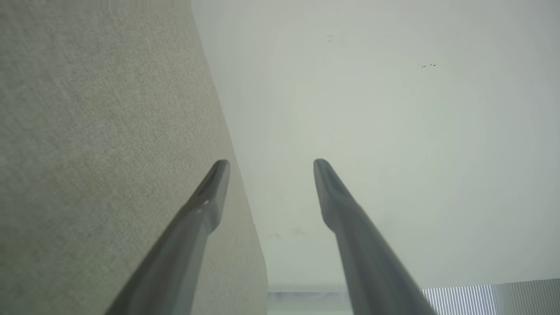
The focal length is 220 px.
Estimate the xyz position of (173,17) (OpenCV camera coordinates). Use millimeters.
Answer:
(-131, -166, 260)

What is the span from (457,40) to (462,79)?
111 millimetres

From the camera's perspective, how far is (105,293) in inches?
5.57

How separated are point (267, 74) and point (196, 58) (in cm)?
29.0

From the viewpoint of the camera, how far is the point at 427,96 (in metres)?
0.601

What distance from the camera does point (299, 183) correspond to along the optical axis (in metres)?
0.779

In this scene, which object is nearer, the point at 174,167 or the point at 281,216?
the point at 174,167

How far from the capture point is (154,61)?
0.214 meters

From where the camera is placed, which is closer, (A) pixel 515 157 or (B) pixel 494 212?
(A) pixel 515 157

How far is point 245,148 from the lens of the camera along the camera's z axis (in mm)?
708

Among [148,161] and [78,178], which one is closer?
[78,178]

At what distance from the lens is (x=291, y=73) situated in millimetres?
577

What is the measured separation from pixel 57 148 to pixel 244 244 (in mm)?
374

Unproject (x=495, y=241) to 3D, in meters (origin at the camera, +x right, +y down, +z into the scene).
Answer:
(0.927, 0.388, 0.857)

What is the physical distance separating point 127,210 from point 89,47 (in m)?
0.123

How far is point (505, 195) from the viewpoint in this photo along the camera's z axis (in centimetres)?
77.7

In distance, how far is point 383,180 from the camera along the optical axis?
2.497ft
